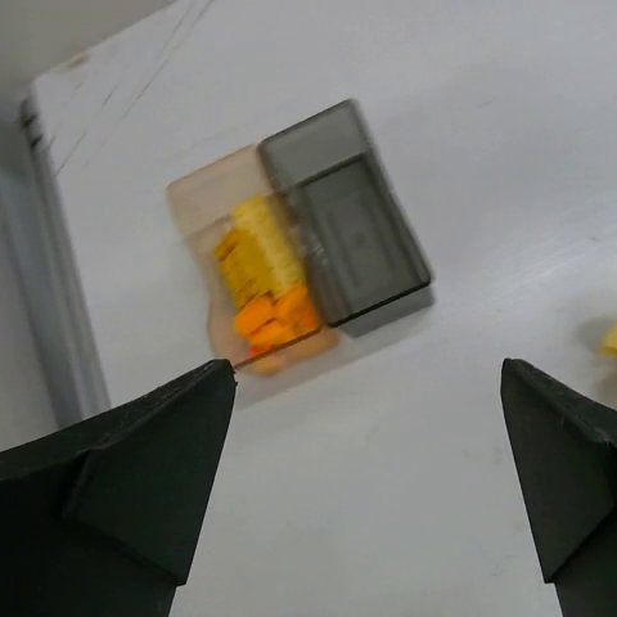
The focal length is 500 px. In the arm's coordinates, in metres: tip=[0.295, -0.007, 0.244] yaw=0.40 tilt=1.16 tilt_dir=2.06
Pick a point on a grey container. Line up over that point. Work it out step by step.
Grey container: pixel (369, 273)
Where the gripper would land: (438, 419)
Error right in the image: about -0.051 m
Error up in the image: about 0.117 m
Image right, in the arm's axes = (cos(yaw), sin(yaw)) = (cos(0.40), sin(0.40)) = (0.921, 0.389)
Image up, in the arm's axes = (-sin(yaw), cos(yaw)) = (-0.389, 0.921)
Move = error right * image right + error up * image up = -0.051 * (0.921, 0.389) + 0.117 * (-0.389, 0.921) = (-0.092, 0.088) m
Target = tip + move = (0.295, -0.007) + (-0.092, 0.088) = (0.203, 0.081) m
Length of the move = sqrt((-0.092)^2 + 0.088^2) = 0.127 m
Lined up before the move (within 0.02 m)? 0.127 >= 0.02, so no
